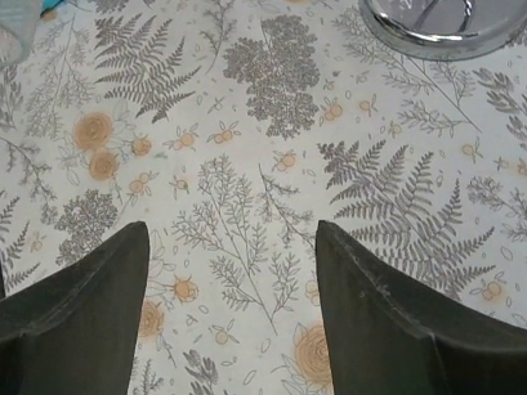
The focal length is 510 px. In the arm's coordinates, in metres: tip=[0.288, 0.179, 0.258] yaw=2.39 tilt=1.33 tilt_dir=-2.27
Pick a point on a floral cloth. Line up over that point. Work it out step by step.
Floral cloth: pixel (211, 95)
Where the gripper would land: (309, 341)
Offset right in the image ≈ -0.076 m
Offset up in the image ≈ 0.216 m
Image right, in the arm's axes = (cos(yaw), sin(yaw)) = (cos(2.39), sin(2.39)) = (-0.731, 0.683)
Image up, in the arm's axes = (-sin(yaw), cos(yaw)) = (-0.683, -0.731)
Move = offset right × image right + offset up × image up = -0.076 × (-0.731, 0.683) + 0.216 × (-0.683, -0.731) = (-0.092, -0.210) m
New position = tip + move = (0.288, 0.179) + (-0.092, -0.210) = (0.196, -0.031) m
Distance to move = √((-0.092)² + (-0.210)²) = 0.229 m
Already lined up (within 0.02 m)? 0.229 ≥ 0.02, so no
